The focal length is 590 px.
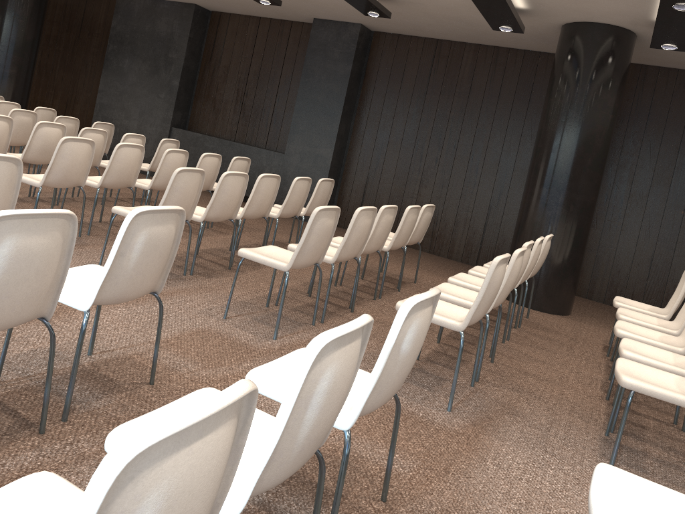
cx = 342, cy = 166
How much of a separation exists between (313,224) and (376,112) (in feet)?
18.1

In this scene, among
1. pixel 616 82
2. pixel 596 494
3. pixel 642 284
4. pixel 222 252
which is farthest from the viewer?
pixel 642 284

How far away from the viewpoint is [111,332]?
10.9 feet

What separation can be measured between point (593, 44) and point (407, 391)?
4491 millimetres

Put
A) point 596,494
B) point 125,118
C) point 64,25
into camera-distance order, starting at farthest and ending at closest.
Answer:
point 64,25
point 125,118
point 596,494

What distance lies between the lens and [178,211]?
8.66ft

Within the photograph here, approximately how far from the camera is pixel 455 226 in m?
8.53

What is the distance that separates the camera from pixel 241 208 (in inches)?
230

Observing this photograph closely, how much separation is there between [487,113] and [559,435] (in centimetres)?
571

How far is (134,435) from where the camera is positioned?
78 cm

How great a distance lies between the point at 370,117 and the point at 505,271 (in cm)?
593

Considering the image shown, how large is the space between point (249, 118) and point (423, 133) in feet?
10.3

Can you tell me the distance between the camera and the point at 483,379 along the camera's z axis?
3.88 meters

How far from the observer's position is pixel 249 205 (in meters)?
5.42

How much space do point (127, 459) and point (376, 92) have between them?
859cm

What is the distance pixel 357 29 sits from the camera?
8.94 metres

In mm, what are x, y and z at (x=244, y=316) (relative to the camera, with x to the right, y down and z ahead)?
(-682, 1046, 4079)

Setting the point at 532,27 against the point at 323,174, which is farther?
the point at 323,174

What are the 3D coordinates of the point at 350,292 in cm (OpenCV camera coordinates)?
(7, 116, 540)

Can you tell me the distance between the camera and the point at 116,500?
78 cm

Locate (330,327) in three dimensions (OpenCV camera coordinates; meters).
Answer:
(-0.09, 1.17, 4.25)

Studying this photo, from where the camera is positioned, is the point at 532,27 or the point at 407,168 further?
the point at 407,168

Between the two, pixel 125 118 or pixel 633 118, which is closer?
pixel 633 118
